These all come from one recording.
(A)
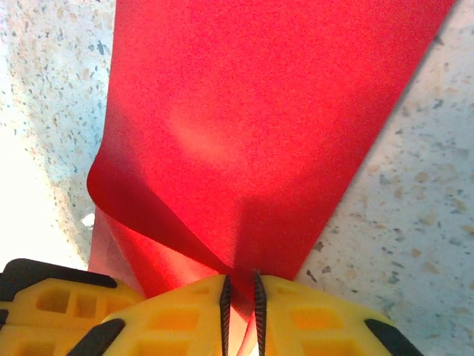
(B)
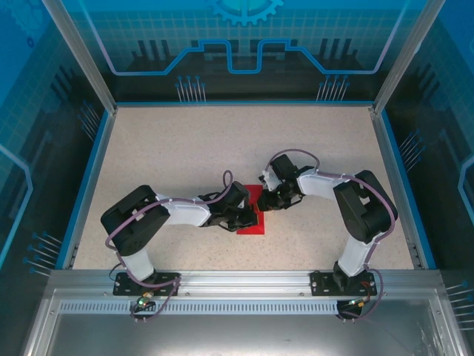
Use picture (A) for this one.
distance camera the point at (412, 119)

Maybe 6.2 cm.

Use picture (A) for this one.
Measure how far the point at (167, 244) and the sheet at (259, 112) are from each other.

6.3 cm

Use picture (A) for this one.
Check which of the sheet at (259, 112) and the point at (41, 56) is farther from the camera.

Probably the point at (41, 56).

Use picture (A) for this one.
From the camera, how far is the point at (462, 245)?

6.3 cm from the camera.

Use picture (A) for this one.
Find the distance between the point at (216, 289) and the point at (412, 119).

I'd say 6.3 cm.

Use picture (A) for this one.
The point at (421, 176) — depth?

Roughly 6.4 cm.

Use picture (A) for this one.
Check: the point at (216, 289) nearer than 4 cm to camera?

No.

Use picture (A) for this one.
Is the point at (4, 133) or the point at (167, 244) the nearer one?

The point at (167, 244) is in front.

